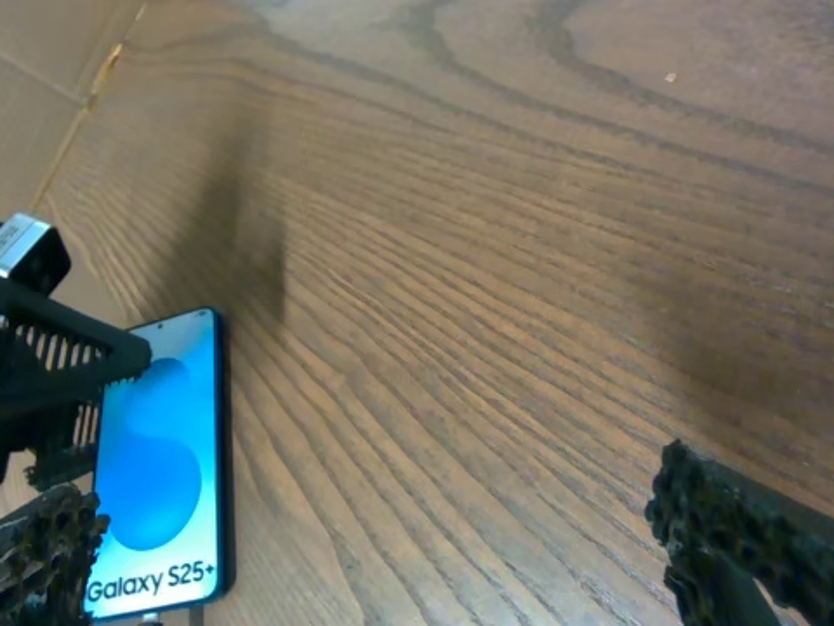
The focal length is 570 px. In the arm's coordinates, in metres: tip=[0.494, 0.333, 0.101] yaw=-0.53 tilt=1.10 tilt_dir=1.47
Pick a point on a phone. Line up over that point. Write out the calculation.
Phone: at (160, 571)
Going straight down, the gripper lands at: (577, 568)
Gap right in the image ≈ -0.196 m
Gap up in the image ≈ 0.008 m
Image right, in the arm's axes = (cos(yaw), sin(yaw)) = (cos(-0.53), sin(-0.53)) = (0.863, -0.506)
Image up, in the arm's axes = (-sin(yaw), cos(yaw)) = (0.506, 0.863)
Move = gap right × image right + gap up × image up = -0.196 × (0.863, -0.506) + 0.008 × (0.506, 0.863) = (-0.165, 0.106) m
Target = tip + move = (0.494, 0.333) + (-0.165, 0.106) = (0.329, 0.439) m
Length of the move = √((-0.165)² + 0.106²) = 0.196 m
Already lined up (within 0.02 m)? 0.196 ≥ 0.02, so no
